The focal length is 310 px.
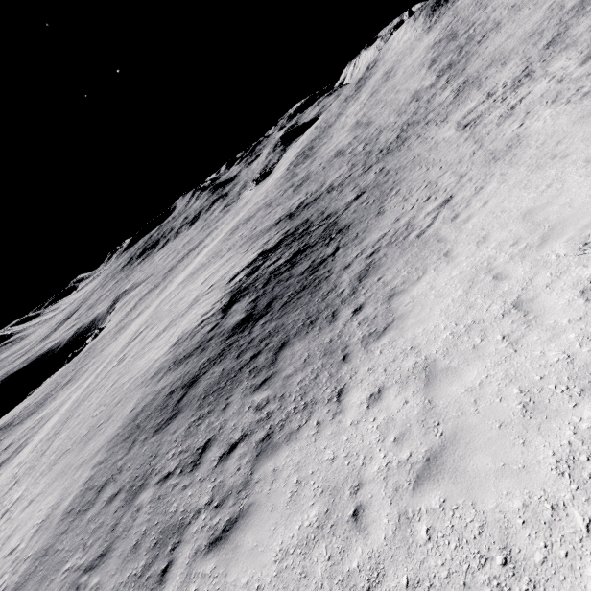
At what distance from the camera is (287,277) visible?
662 inches

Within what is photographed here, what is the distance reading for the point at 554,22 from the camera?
2573cm

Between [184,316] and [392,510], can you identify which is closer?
[392,510]

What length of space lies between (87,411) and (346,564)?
68.2 feet

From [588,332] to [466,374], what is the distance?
1.78 metres

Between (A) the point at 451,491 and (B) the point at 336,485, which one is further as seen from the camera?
(B) the point at 336,485

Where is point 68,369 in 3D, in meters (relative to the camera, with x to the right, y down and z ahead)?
(-44.10, 14.45, 59.00)

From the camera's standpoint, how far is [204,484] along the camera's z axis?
7.24 meters

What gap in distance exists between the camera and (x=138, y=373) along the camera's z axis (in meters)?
17.5

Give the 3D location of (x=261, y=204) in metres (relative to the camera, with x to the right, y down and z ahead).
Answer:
(-5.79, -15.32, 51.89)

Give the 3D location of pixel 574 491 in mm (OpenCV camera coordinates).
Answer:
(2925, 2062, 3256)

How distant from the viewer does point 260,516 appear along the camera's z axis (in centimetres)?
565

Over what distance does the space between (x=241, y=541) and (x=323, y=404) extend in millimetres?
3092

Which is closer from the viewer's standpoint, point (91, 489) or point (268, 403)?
point (268, 403)

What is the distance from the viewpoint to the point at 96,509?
28.7ft

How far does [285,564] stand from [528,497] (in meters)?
3.51

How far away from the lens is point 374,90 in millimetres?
70463

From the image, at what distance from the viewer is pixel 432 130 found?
82.4ft

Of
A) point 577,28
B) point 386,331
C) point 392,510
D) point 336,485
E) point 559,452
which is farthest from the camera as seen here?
point 577,28

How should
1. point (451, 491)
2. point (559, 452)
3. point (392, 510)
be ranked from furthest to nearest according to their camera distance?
point (392, 510) → point (451, 491) → point (559, 452)

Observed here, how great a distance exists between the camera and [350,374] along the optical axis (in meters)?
7.73

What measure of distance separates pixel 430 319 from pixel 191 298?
21.0 meters

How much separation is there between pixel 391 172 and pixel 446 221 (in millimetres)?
12617
